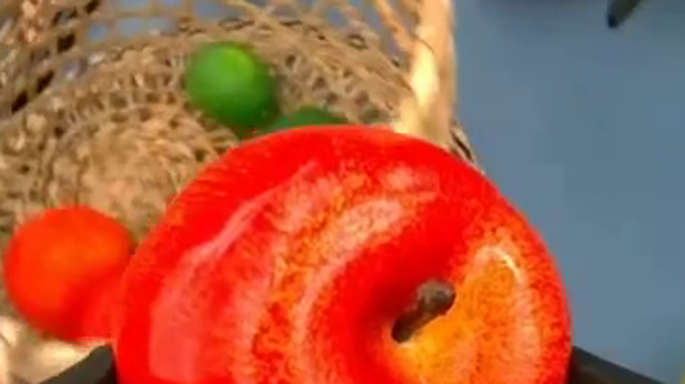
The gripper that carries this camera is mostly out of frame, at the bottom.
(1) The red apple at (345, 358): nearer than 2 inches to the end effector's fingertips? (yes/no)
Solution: yes
